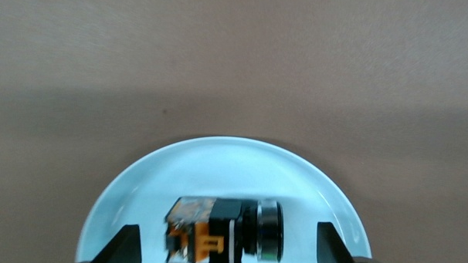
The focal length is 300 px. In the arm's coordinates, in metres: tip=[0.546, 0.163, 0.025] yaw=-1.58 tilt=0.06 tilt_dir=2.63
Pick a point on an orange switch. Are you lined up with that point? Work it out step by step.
Orange switch: at (223, 231)
Going straight down, the gripper lands at: (230, 228)
Gap right in the image ≈ -0.004 m
Gap up in the image ≈ -0.002 m
Image right, in the arm's axes = (cos(yaw), sin(yaw)) = (cos(-1.58), sin(-1.58)) = (-0.009, -1.000)
Image up, in the arm's axes = (-sin(yaw), cos(yaw)) = (1.000, -0.009)
Move = gap right × image right + gap up × image up = -0.004 × (-0.009, -1.000) + (-0.002) × (1.000, -0.009) = (-0.002, 0.004) m
Target = tip + move = (0.546, 0.163) + (-0.002, 0.004) = (0.544, 0.167) m
Distance to move = √((-0.002)² + 0.004²) = 0.004 m
Lined up (within 0.02 m)? 0.004 < 0.02, so yes
